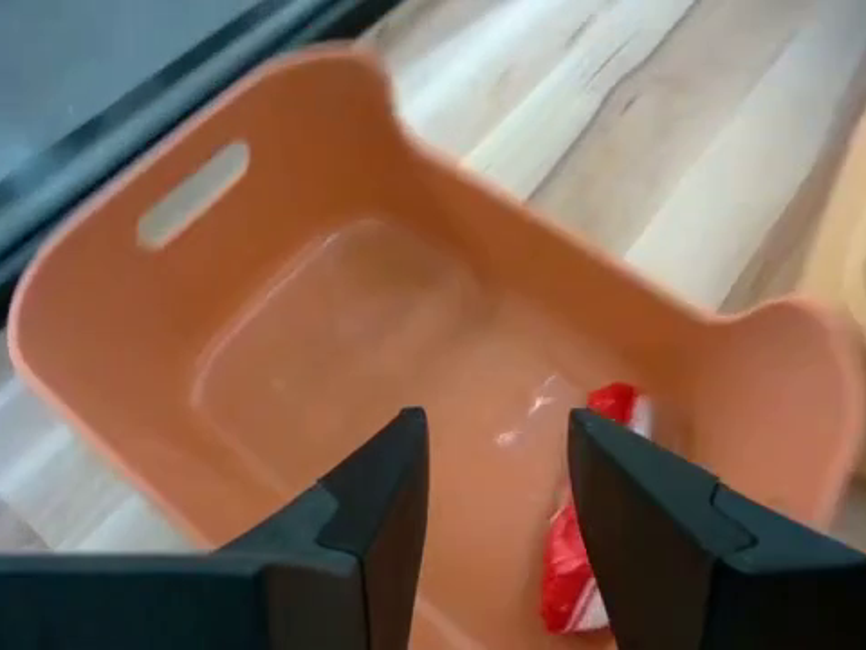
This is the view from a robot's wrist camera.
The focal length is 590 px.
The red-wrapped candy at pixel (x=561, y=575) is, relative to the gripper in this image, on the right.
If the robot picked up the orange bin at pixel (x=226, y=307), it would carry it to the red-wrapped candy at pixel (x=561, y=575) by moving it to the right in the frame.
